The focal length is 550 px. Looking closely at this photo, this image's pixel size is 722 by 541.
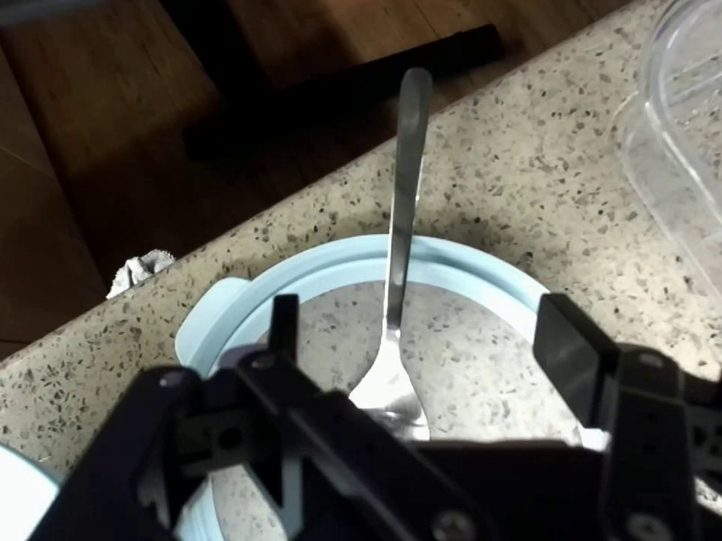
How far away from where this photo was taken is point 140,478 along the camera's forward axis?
0.084m

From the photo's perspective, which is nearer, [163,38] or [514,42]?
[514,42]

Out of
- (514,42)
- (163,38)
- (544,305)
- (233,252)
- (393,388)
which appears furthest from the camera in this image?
(163,38)

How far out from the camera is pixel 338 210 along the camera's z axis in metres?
0.253

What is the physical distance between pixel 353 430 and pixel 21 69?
1.457 metres

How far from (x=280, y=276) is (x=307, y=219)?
3.2cm

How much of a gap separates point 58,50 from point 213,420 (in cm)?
140.7

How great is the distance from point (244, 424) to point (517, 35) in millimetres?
1193

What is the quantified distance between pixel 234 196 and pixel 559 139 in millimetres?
950

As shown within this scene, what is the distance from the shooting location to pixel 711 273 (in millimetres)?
235

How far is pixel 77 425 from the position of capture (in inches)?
9.96

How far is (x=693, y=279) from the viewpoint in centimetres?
23.5

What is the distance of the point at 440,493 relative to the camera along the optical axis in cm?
7.5

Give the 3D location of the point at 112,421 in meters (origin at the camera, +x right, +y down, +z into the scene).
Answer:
(-0.045, 0.027, 0.096)

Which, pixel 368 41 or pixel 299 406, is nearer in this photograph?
pixel 299 406

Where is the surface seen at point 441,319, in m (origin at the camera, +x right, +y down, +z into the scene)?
(0.034, 0.021, 0.238)

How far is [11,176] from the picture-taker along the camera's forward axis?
0.899m

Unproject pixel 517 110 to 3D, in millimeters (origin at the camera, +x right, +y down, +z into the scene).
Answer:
(70, -73, 256)

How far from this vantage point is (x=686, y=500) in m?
0.076

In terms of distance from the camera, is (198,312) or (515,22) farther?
(515,22)

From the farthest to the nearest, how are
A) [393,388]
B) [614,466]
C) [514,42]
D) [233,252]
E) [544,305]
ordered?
1. [514,42]
2. [233,252]
3. [393,388]
4. [544,305]
5. [614,466]

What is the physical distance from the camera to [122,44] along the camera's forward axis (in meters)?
1.219

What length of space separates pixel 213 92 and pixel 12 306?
651 millimetres
